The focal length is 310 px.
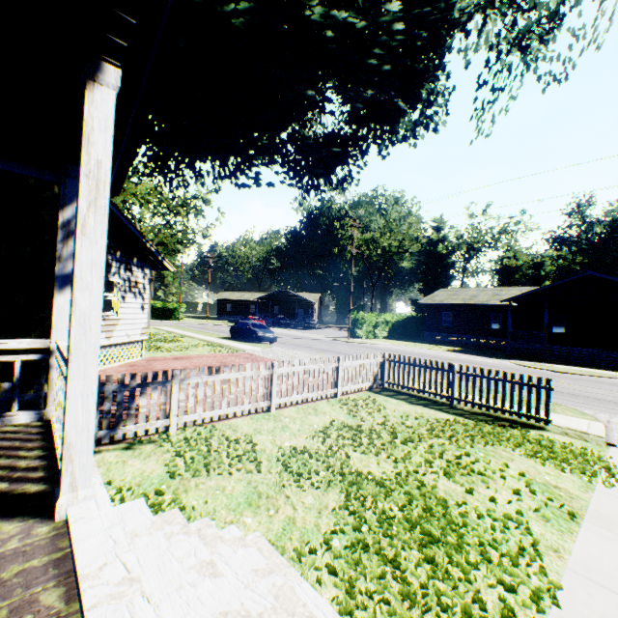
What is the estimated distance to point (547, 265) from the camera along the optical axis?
190ft

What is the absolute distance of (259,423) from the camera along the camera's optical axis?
716cm

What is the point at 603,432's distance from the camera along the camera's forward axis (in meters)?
7.58

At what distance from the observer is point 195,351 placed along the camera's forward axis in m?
18.1

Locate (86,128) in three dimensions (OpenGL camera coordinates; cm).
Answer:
(-170, 137, -235)

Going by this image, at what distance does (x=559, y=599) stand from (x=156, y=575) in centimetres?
371

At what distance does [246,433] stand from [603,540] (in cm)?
569

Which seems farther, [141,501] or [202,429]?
[202,429]

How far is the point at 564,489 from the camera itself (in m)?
5.01

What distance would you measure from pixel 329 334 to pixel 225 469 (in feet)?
110

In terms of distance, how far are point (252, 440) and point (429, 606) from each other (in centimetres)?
397

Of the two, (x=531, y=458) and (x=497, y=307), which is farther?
(x=497, y=307)

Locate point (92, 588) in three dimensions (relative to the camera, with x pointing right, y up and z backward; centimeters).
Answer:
(-118, -152, -168)

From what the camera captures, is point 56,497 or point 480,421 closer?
point 56,497

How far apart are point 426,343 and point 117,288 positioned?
29.3 m

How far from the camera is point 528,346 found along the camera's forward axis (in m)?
25.3

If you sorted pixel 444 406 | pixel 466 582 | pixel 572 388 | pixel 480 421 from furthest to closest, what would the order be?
1. pixel 572 388
2. pixel 444 406
3. pixel 480 421
4. pixel 466 582

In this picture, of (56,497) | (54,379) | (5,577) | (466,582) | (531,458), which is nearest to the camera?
(5,577)

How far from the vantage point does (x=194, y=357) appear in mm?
15742

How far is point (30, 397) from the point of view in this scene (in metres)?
4.89

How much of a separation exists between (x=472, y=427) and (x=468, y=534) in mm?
4308

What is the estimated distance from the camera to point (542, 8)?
267 inches

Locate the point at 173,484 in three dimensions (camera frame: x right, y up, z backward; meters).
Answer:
(-2.00, -2.58, -4.55)
